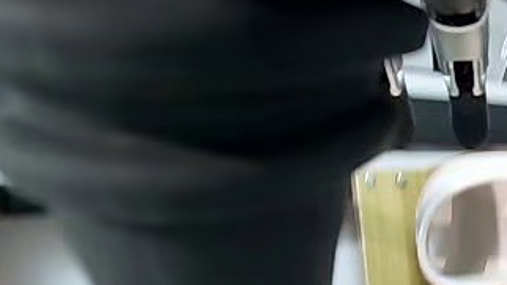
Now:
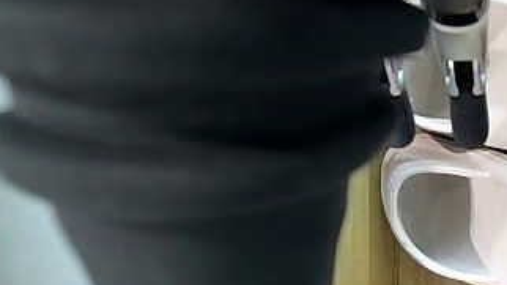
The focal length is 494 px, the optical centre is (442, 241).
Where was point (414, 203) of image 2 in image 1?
out of view
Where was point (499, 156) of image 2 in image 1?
out of view
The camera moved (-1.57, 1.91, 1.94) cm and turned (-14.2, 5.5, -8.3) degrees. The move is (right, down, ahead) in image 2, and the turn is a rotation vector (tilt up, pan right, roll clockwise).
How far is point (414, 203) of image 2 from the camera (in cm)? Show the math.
Same point in image 1: out of view, so can't triangulate
Depth by eye ≈ 35.2 cm
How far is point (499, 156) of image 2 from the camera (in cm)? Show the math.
Same point in image 1: out of view, so can't triangulate
Depth by eye ≈ 32.0 cm
